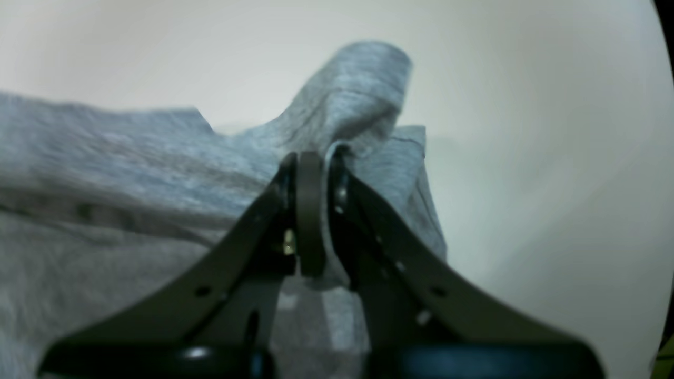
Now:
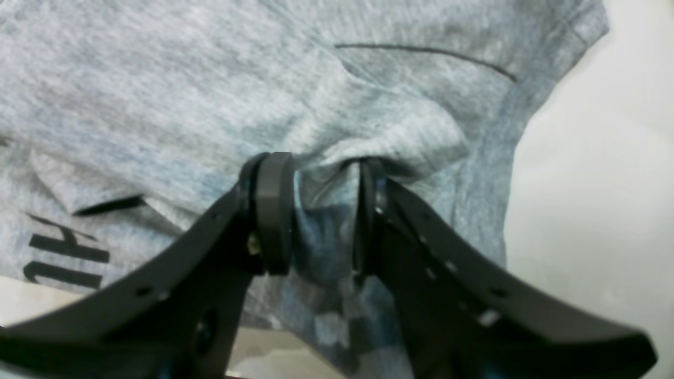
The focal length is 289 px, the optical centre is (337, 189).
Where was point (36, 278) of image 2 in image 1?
out of view
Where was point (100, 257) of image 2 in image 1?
out of view
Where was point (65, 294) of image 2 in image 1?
out of view
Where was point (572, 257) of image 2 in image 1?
out of view
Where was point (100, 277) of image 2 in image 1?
out of view
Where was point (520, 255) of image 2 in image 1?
out of view
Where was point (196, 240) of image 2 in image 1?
on the gripper
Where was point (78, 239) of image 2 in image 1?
out of view
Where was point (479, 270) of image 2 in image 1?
on the gripper
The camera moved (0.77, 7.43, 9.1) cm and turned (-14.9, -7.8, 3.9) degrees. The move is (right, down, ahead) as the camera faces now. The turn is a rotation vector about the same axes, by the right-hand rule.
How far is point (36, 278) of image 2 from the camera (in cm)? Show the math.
Same point in image 1: out of view, so can't triangulate
Estimated depth: about 12.0 cm
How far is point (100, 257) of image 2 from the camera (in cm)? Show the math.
Same point in image 1: out of view, so can't triangulate
Estimated depth: about 11.9 cm
